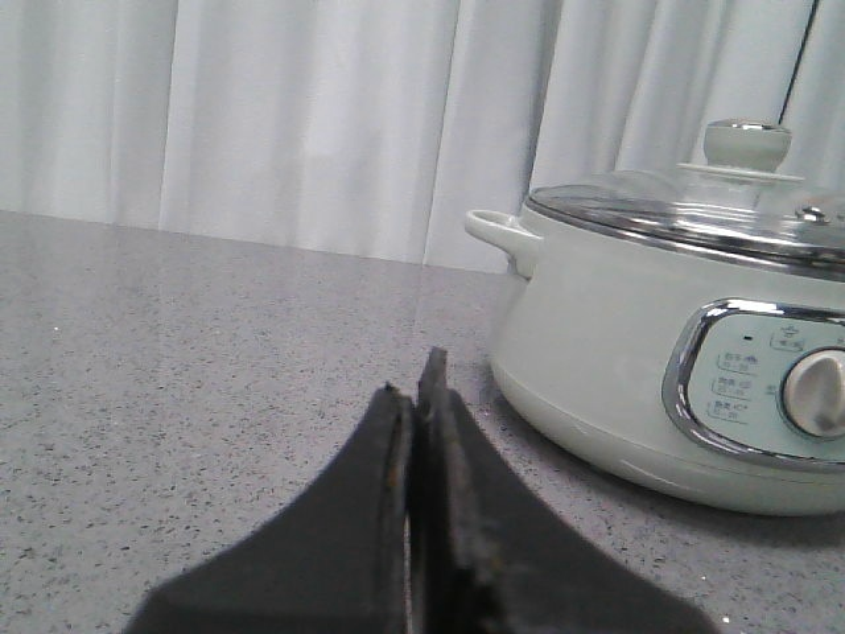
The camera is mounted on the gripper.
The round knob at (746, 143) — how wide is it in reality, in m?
0.027 m
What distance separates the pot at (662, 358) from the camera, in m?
0.303 m
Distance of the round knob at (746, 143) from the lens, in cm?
36.5 cm
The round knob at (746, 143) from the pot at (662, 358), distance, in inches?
5.8 in
